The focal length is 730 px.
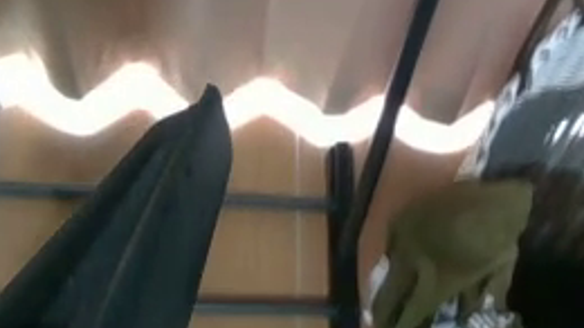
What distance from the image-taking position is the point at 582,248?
991 millimetres

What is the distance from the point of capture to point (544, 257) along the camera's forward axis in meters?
1.01

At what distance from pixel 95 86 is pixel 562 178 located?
2.179 feet

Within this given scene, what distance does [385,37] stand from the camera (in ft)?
3.17

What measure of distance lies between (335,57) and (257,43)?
0.10 metres

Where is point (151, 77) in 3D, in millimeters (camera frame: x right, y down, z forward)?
(-187, -120, 1072)

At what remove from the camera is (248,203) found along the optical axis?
3.425 ft

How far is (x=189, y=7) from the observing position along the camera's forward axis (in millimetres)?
955

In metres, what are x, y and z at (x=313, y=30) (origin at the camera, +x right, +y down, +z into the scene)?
(0.032, -0.173, 0.959)

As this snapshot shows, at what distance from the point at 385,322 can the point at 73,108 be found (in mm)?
661

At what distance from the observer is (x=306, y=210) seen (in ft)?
3.44

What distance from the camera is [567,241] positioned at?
100.0 cm

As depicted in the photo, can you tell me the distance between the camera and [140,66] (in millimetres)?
1052

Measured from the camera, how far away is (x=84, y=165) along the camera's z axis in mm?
1071

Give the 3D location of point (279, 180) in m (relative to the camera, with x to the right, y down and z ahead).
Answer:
(-0.012, 0.025, 1.071)
